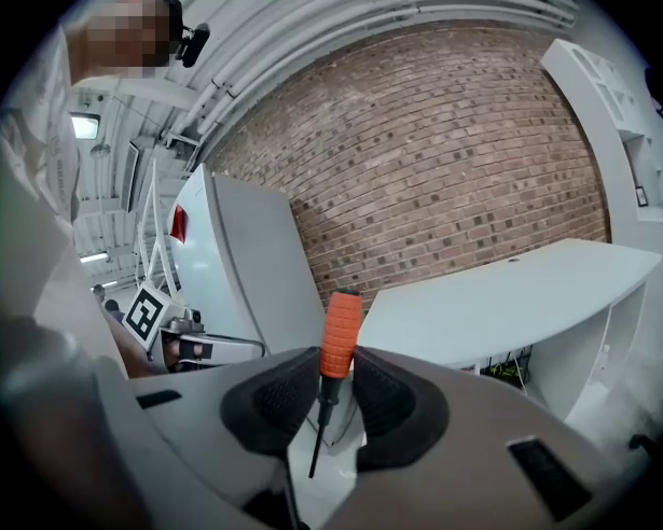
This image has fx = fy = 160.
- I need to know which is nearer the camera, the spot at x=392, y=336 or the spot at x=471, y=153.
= spot at x=392, y=336
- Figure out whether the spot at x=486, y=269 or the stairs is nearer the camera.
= can't see any stairs
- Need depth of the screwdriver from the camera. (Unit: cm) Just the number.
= 10.8
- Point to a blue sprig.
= can't see any blue sprig
